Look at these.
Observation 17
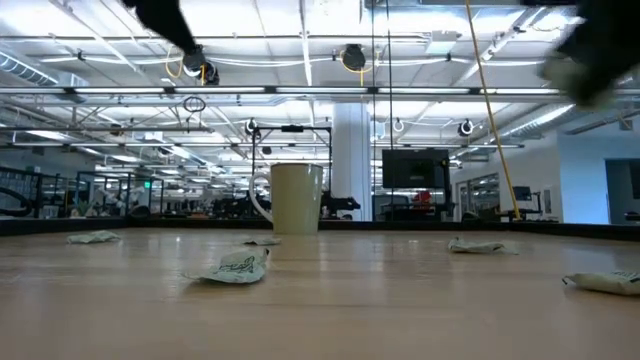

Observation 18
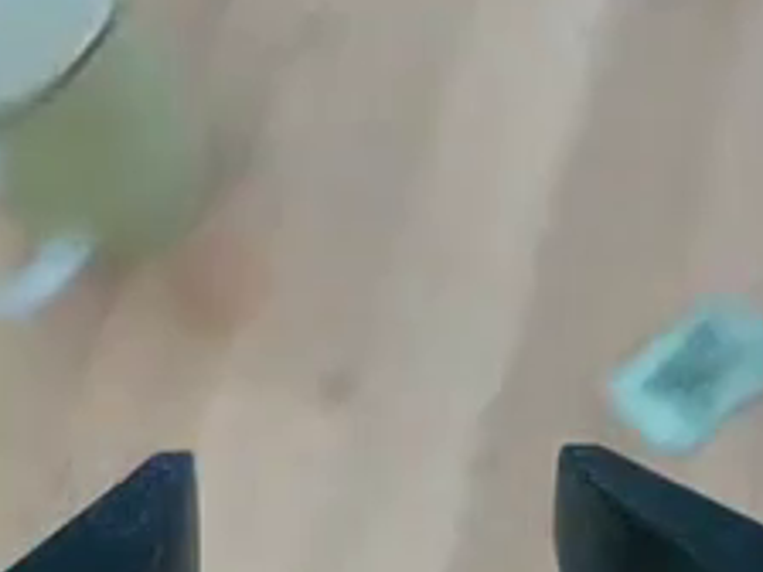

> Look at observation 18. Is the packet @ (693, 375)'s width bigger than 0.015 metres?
Yes.
